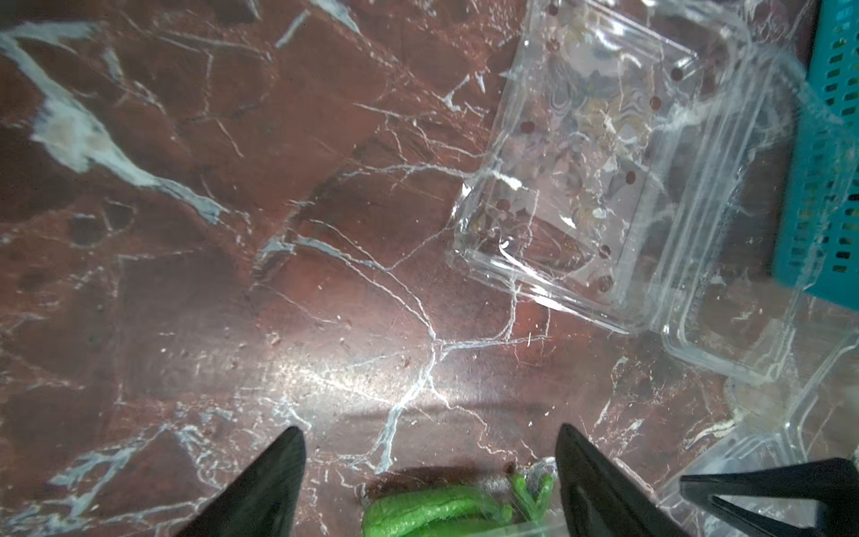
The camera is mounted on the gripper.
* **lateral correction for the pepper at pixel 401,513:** left
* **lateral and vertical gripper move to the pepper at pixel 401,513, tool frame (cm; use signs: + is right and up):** [-2, -11]
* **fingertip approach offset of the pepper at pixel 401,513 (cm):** 3
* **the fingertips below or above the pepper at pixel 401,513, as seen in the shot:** above
